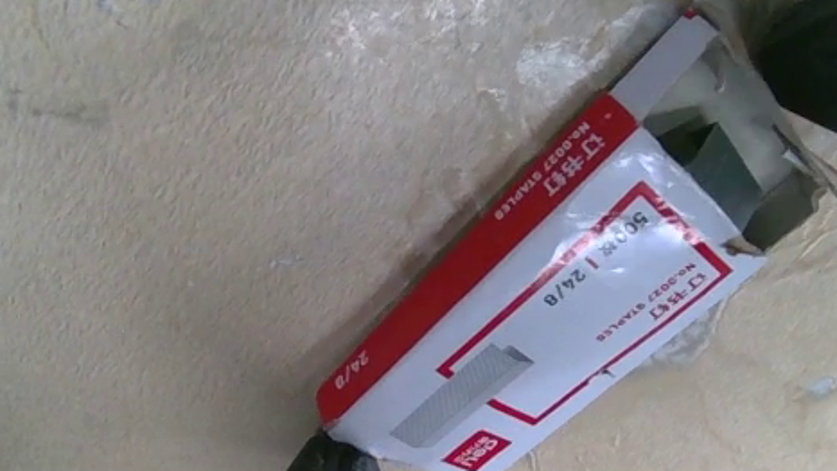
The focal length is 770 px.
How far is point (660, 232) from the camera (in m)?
0.114
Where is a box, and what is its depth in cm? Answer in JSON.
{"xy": [618, 239], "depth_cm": 11.3}
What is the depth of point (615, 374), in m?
0.132
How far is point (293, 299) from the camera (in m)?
0.126
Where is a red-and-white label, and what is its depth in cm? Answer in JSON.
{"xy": [482, 446], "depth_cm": 13.9}
